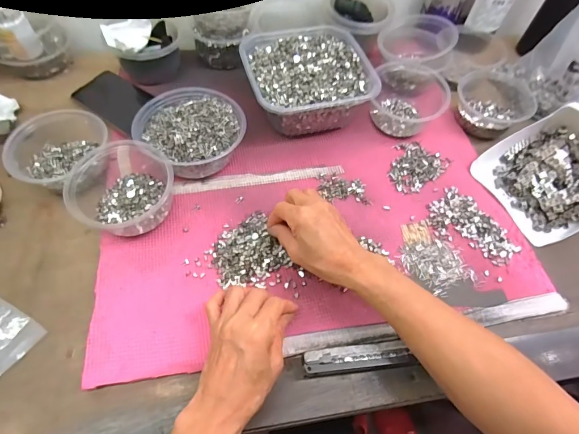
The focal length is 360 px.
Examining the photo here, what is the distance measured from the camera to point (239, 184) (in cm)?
48.0

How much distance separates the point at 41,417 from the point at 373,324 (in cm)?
33.4

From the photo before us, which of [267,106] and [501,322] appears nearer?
[501,322]

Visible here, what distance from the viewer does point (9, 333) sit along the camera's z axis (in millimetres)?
373

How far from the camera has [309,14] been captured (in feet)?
1.971

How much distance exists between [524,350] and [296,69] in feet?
1.480

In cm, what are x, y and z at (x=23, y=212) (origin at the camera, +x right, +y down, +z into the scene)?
(-33.3, -0.5, 45.3)

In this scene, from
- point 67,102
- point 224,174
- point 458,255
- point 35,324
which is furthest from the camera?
point 67,102

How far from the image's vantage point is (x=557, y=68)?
53.5 centimetres

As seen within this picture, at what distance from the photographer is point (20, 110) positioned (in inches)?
21.03

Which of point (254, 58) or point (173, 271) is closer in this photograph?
point (173, 271)

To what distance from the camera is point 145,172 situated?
1.493 ft

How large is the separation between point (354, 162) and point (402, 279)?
219 mm

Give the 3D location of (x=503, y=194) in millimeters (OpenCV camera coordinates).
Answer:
(297, -32, 494)

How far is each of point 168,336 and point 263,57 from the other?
394 millimetres

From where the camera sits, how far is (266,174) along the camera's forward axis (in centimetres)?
49.3

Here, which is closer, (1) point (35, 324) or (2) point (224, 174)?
(1) point (35, 324)

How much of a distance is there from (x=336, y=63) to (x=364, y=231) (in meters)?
0.258

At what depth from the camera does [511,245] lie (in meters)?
0.448

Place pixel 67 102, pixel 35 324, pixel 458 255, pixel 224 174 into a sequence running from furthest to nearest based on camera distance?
pixel 67 102 > pixel 224 174 > pixel 458 255 > pixel 35 324

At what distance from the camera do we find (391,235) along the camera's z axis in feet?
1.482

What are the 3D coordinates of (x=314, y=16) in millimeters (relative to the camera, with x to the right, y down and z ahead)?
(42, -338, 603)

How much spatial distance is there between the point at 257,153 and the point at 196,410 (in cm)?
32.9
